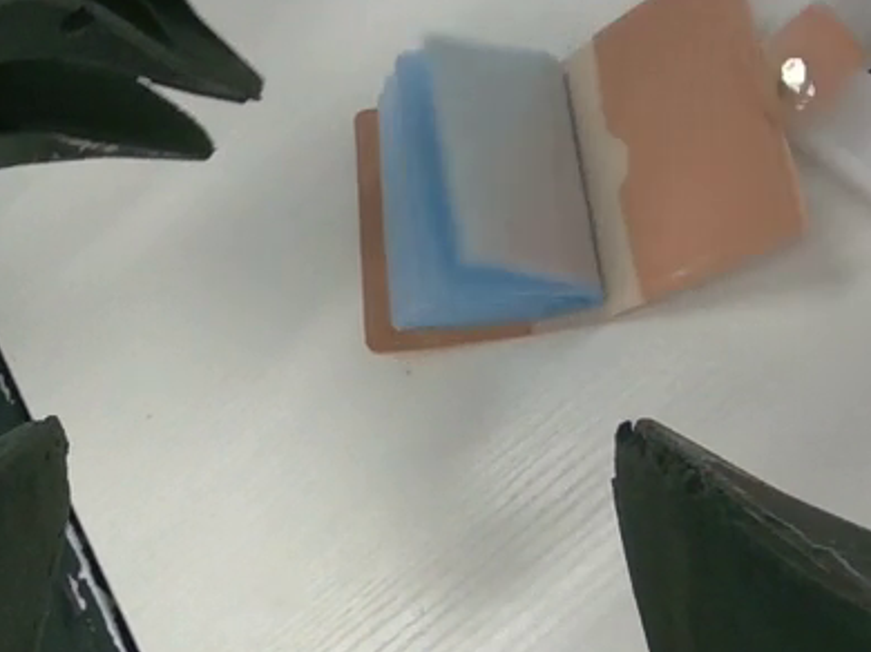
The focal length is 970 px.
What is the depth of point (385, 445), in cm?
34.4
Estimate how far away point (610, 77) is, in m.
0.342
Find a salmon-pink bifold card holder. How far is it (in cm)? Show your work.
Pixel: (579, 181)
Edge pixels: (360, 228), (857, 73)
Span in the image = sqrt((857 - 360)^2 + (228 - 73)^2) = 521 px
Actual span: about 17.9 cm
Depth = focal length * actual span / span in the image = 970 * 17.9 / 521 = 33.3 cm
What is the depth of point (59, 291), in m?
0.437
